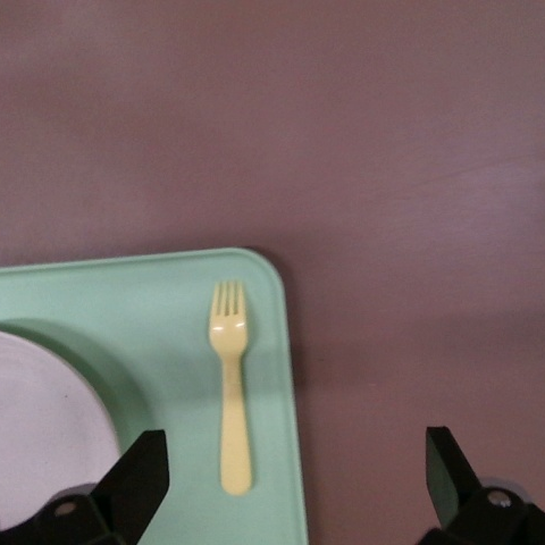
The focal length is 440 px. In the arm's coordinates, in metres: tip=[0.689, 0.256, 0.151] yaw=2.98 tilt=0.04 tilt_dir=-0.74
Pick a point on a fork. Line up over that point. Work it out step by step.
Fork: at (228, 326)
Where the gripper would land: (316, 338)
Error right in the image ~ -0.061 m
Error up in the image ~ 0.011 m
Image right, in the arm's axes = (cos(yaw), sin(yaw)) = (cos(2.98), sin(2.98)) = (-0.987, 0.161)
Image up, in the arm's axes = (-sin(yaw), cos(yaw)) = (-0.161, -0.987)
Move = error right * image right + error up * image up = -0.061 * (-0.987, 0.161) + 0.011 * (-0.161, -0.987) = (0.058, -0.021) m
New position = tip + move = (0.689, 0.256) + (0.058, -0.021) = (0.747, 0.235) m
Length of the move = sqrt(0.058**2 + (-0.021)**2) = 0.062 m
Lined up to begin with (within 0.02 m)? 0.062 >= 0.02, so no
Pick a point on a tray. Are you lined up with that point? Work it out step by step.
Tray: at (125, 318)
Where the gripper would land: (316, 338)
Error right in the image ~ -0.135 m
Error up in the image ~ 0.016 m
Image right, in the arm's axes = (cos(yaw), sin(yaw)) = (cos(2.98), sin(2.98)) = (-0.987, 0.161)
Image up, in the arm's axes = (-sin(yaw), cos(yaw)) = (-0.161, -0.987)
Move = error right * image right + error up * image up = -0.135 * (-0.987, 0.161) + 0.016 * (-0.161, -0.987) = (0.131, -0.038) m
New position = tip + move = (0.689, 0.256) + (0.131, -0.038) = (0.820, 0.218) m
Length of the move = sqrt(0.131**2 + (-0.038)**2) = 0.136 m
Lined up (within 0.02 m)? 0.136 >= 0.02, so no
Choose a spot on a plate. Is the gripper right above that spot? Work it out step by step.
Plate: at (36, 430)
Where the gripper would land: (316, 338)
Error right in the image ~ -0.207 m
Error up in the image ~ -0.067 m
Image right, in the arm's axes = (cos(yaw), sin(yaw)) = (cos(2.98), sin(2.98)) = (-0.987, 0.161)
Image up, in the arm's axes = (-sin(yaw), cos(yaw)) = (-0.161, -0.987)
Move = error right * image right + error up * image up = -0.207 * (-0.987, 0.161) + (-0.067) * (-0.161, -0.987) = (0.215, 0.033) m
New position = tip + move = (0.689, 0.256) + (0.215, 0.033) = (0.904, 0.289) m
Length of the move = sqrt(0.215**2 + 0.033**2) = 0.218 m
Lined up (within 0.02 m)? 0.218 >= 0.02, so no
